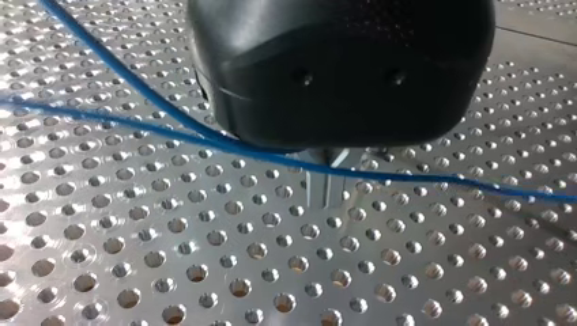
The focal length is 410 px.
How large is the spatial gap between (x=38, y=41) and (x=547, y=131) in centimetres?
35.9

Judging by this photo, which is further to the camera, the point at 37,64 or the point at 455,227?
the point at 37,64

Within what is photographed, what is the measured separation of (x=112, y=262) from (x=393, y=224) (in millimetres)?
134

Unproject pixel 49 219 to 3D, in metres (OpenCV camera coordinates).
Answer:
(-0.112, 0.020, 0.191)

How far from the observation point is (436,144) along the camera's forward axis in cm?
25.8

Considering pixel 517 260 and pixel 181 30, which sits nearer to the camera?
pixel 517 260

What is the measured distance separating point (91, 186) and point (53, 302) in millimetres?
62

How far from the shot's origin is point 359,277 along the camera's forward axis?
187 millimetres

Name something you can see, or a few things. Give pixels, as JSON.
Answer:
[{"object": "blue cable", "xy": [421, 178]}]

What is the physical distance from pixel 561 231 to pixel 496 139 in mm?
74

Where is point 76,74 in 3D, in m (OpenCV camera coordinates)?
(-0.142, -0.067, 0.272)

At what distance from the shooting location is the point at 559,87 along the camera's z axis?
0.330 m

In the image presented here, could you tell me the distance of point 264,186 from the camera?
218 millimetres

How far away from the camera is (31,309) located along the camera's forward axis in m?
0.162

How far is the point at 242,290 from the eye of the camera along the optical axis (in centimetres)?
18.0

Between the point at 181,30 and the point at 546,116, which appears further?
the point at 181,30

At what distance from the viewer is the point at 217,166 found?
0.226m

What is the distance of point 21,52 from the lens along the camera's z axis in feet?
0.928
